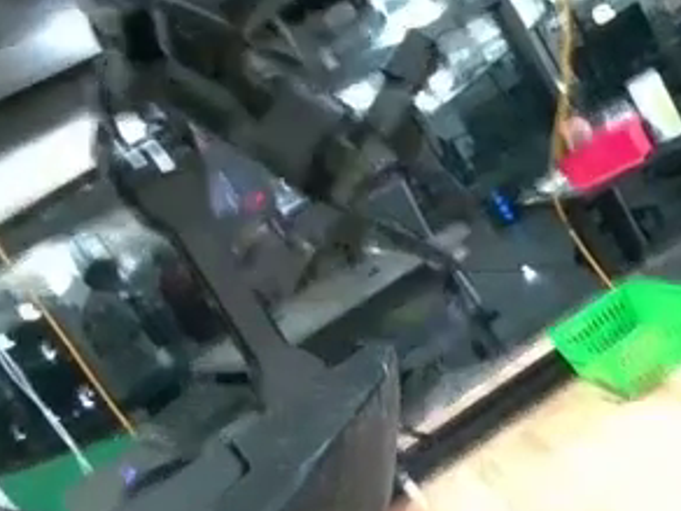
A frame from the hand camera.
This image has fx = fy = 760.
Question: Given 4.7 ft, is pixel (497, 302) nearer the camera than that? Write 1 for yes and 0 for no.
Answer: 0

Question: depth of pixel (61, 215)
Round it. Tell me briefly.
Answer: Pixel (61, 215) sits about 12 ft away.

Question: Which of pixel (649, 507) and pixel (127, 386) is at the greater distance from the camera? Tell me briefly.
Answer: My answer is pixel (127, 386).

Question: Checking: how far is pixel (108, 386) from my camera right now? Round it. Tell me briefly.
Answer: About 12 ft.

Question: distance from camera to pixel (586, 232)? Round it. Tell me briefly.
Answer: About 9 ft.

